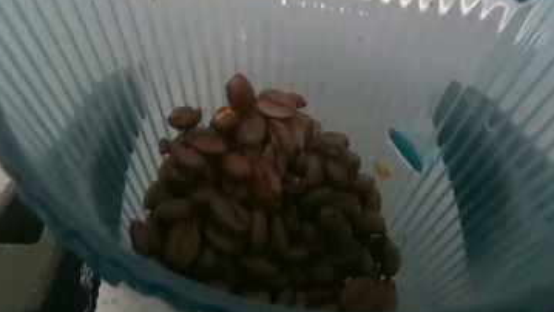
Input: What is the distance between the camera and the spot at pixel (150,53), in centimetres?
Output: About 12.2 centimetres.
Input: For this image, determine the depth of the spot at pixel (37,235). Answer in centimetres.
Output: About 8.0 centimetres.
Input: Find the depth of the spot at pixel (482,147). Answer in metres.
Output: About 0.123 metres.
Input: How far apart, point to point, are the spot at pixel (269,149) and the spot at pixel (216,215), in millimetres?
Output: About 20 millimetres.
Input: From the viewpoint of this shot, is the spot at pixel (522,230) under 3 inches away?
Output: No.
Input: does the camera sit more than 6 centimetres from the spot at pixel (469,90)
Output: Yes.
